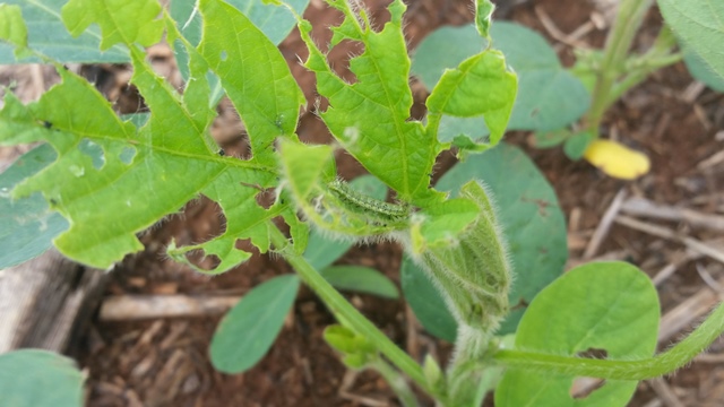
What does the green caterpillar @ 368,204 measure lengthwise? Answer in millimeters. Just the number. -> 20
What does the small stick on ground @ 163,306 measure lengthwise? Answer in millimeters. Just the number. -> 54
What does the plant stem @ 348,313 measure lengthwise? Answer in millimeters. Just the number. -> 69
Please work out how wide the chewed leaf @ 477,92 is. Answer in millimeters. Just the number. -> 21
